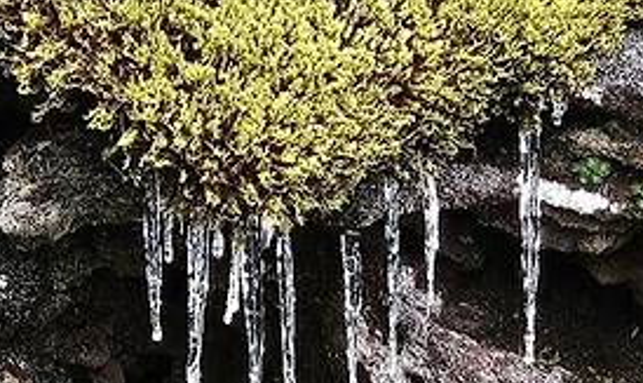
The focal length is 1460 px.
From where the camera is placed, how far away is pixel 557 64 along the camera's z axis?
445 cm

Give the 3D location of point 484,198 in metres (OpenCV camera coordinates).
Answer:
(0.52, 0.02, 4.62)

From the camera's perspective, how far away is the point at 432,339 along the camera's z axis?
4.81 meters

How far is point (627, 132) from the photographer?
4.52 metres

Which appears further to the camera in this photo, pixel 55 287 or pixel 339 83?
pixel 55 287

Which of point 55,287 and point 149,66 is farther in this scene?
point 55,287

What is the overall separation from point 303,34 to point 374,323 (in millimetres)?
1052

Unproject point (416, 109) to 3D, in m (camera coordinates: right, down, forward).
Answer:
(0.29, -0.25, 4.41)

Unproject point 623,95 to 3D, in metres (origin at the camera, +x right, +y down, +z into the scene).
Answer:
(0.93, -0.30, 4.49)

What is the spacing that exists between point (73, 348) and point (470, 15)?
78.8 inches

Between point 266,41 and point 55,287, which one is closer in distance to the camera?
point 266,41

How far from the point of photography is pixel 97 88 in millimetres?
4432

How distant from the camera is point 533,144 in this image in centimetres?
457

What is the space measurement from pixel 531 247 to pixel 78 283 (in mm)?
1703

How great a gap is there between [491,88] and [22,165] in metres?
1.54

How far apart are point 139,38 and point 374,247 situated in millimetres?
1047

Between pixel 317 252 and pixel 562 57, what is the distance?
1.11m

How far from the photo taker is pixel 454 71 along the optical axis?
443 centimetres

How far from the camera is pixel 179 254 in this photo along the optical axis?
17.0 ft

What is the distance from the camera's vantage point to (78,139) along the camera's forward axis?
15.6 ft

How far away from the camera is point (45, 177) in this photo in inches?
187
